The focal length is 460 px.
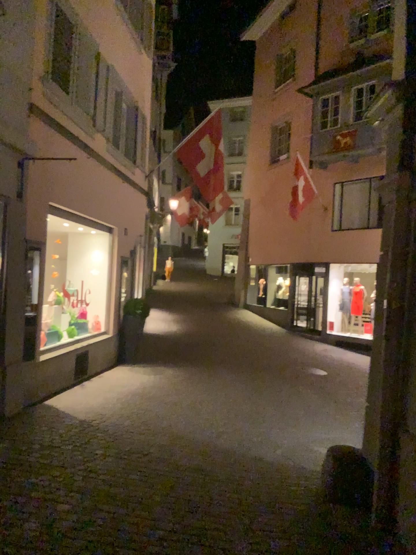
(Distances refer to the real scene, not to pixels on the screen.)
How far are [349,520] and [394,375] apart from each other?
1.13m

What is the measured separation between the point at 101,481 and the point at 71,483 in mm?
245

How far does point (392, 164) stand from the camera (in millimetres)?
3855

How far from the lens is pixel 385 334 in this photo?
350 cm

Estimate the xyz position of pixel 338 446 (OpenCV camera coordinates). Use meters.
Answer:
(1.12, 1.49, 3.96)

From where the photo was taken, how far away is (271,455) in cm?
478

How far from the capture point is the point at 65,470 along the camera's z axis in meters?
3.89

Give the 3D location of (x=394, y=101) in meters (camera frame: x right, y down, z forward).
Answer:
(1.52, -1.38, 3.79)

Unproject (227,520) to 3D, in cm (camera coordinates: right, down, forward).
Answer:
(15, 183, 341)

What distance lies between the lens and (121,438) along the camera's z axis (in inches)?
191

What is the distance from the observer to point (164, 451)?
466 centimetres

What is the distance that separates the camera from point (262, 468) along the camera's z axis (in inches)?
176

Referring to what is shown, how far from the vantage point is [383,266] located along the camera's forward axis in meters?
3.62

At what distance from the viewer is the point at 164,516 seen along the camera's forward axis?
3365mm
